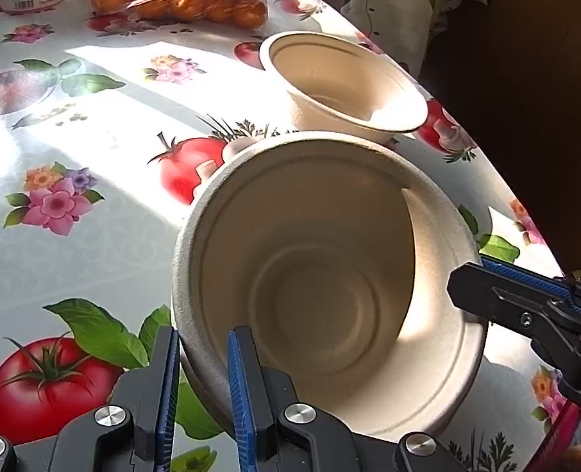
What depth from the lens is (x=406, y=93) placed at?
0.986ft

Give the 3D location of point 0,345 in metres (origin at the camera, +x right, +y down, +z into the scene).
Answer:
(-0.130, 0.052, 0.139)

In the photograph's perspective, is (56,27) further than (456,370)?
Yes

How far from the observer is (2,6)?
324 millimetres

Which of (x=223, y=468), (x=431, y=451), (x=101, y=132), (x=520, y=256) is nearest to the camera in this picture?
(x=431, y=451)

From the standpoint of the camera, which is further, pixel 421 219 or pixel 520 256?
pixel 520 256

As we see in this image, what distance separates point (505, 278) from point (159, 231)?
172 millimetres

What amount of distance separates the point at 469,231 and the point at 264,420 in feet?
0.44

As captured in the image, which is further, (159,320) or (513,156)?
(513,156)

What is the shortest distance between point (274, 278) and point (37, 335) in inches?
4.54

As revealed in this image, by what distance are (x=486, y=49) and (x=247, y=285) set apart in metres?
1.00

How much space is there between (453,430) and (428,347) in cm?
6.6

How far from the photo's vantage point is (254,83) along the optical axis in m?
0.33

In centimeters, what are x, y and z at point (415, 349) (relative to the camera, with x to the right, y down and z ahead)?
(5.9, 5.0, 17.0)

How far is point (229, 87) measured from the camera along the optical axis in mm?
313

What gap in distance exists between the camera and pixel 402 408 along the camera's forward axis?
0.478ft

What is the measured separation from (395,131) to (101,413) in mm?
230

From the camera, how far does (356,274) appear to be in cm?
19.5

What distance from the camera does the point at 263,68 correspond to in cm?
35.0

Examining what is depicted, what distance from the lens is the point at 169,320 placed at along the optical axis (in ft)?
0.58

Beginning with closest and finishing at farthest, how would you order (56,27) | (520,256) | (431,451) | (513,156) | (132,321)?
(431,451), (132,321), (520,256), (56,27), (513,156)

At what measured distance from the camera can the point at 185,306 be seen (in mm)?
123

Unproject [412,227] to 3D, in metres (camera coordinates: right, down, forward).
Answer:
(0.059, -0.004, 0.183)
